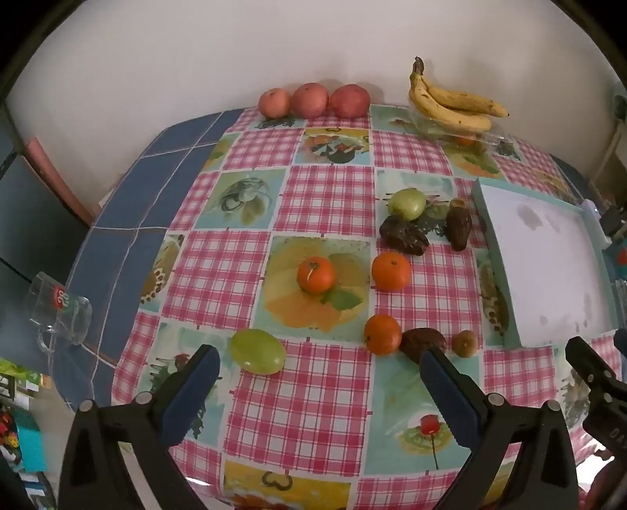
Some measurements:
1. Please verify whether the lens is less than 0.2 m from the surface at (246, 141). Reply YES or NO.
NO
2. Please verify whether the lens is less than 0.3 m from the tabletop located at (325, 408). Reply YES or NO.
YES
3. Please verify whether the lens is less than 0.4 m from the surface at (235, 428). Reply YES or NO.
YES
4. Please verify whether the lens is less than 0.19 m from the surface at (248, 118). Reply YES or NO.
NO
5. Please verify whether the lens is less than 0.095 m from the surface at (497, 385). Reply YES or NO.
NO
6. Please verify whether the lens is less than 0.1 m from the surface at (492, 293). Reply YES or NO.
NO
